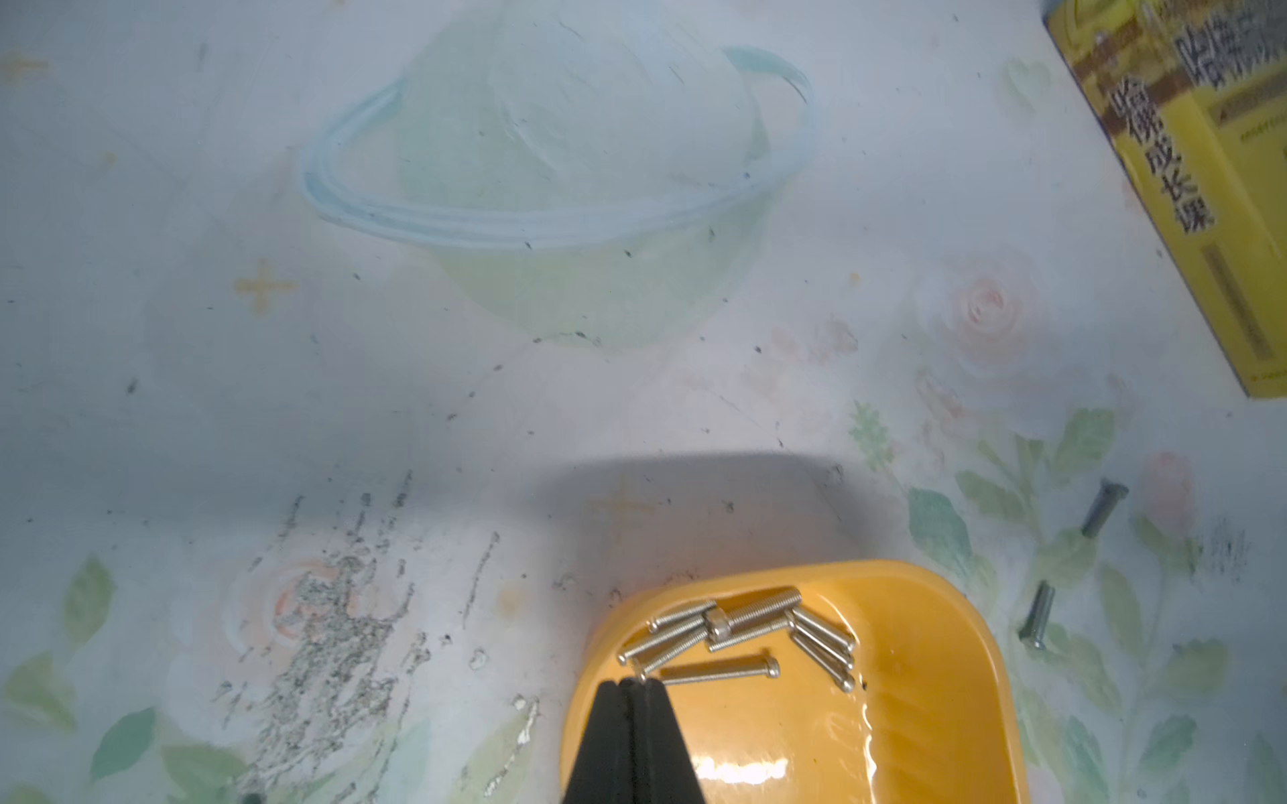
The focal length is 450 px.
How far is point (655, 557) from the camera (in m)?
0.215
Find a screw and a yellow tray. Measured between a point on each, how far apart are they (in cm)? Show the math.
Screw: at (1034, 629), depth ~ 24.1 cm
Yellow tray: at (918, 738), depth ~ 19.6 cm
Difference across the image ~ 9.5 cm
Depth difference = 24.1 - 19.6 = 4.5 cm
Distance = sqrt(difference across the image**2 + depth difference**2) = sqrt(9.5**2 + 4.5**2) = 10.5 cm
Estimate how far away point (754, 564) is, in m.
0.223
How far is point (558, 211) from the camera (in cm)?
22.8
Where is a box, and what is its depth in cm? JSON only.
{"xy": [1150, 79], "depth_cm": 27.2}
